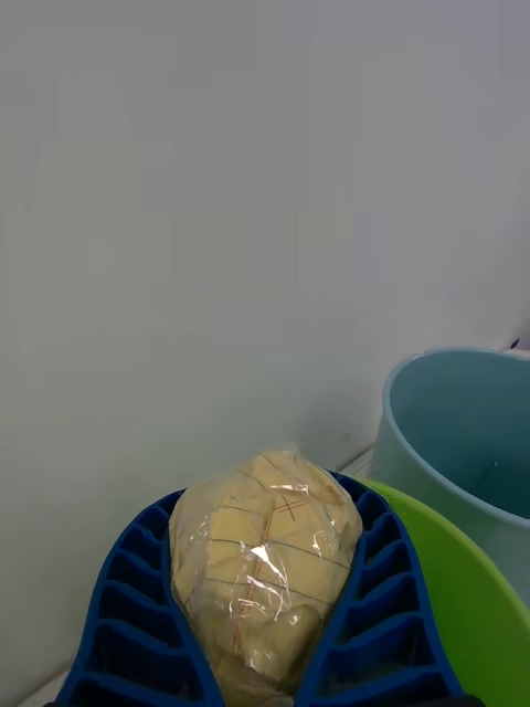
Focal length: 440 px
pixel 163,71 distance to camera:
20.7 centimetres
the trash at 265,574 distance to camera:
9.1 centimetres
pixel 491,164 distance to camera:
44.2 centimetres
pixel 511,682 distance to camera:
17.4 centimetres
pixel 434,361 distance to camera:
33.7 centimetres
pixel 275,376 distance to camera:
36.7 centimetres
